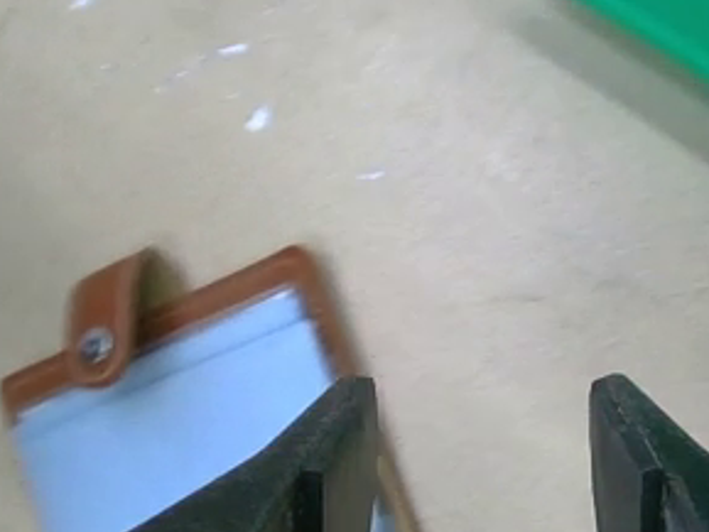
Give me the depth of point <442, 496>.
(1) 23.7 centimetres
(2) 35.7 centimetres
(1) 23.7 centimetres
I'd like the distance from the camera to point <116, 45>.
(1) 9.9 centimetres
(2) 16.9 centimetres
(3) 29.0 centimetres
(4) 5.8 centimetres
(3) 29.0 centimetres
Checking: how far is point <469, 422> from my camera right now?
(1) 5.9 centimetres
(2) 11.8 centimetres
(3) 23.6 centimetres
(3) 23.6 centimetres
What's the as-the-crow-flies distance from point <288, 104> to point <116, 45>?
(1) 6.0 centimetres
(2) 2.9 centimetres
(1) 6.0 centimetres
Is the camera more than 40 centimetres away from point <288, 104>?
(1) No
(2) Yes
(1) No
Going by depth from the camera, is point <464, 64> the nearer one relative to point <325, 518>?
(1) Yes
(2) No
(2) No
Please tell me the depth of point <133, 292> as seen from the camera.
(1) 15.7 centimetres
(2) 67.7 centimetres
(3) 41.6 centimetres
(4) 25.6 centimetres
(4) 25.6 centimetres
